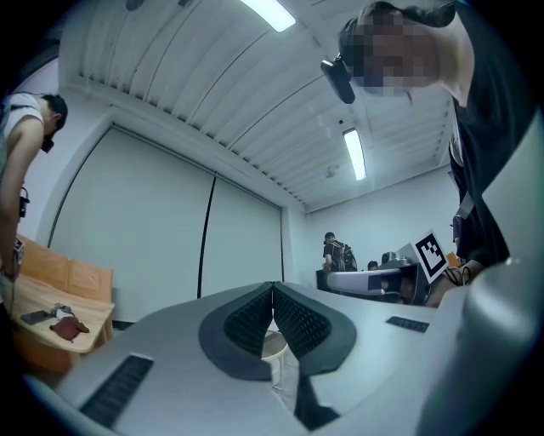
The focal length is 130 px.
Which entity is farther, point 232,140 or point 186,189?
point 232,140

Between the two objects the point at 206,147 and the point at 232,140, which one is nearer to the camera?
the point at 206,147

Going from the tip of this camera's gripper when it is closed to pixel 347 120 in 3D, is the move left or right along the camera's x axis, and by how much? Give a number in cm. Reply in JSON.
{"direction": "right", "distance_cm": 109.3}

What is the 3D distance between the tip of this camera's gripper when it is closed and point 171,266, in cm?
156.5

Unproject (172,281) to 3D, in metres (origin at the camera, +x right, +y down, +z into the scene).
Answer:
(-1.046, 0.664, 1.108)

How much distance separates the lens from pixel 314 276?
2.892m

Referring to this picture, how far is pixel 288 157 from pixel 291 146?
21.7cm

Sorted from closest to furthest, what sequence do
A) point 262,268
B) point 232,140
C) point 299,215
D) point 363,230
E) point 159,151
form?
point 159,151 < point 232,140 < point 262,268 < point 363,230 < point 299,215

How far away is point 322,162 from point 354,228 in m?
1.726

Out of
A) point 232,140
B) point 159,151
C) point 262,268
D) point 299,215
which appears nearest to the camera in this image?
point 159,151

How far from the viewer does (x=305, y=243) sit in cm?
317.7

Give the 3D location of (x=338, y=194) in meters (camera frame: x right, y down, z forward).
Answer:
(1.804, -0.664, 3.126)

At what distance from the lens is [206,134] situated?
1.605 metres

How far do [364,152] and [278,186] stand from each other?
5.957 feet

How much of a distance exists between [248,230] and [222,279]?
905 mm

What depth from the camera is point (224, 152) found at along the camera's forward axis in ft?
6.003

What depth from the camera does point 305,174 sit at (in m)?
2.532

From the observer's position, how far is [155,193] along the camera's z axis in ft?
3.888

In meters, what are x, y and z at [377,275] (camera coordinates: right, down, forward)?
(0.129, 0.067, 0.121)

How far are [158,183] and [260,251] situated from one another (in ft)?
6.042

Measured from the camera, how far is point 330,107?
127.9cm

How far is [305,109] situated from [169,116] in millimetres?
1808

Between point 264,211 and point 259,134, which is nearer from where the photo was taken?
point 259,134

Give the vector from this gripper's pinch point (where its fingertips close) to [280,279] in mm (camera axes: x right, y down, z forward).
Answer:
(184, 1137, 2296)

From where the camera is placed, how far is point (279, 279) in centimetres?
239.5

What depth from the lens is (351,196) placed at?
9.490 ft

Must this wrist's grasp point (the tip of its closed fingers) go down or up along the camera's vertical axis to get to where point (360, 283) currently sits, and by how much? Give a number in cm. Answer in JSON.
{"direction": "down", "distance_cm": 2.5}
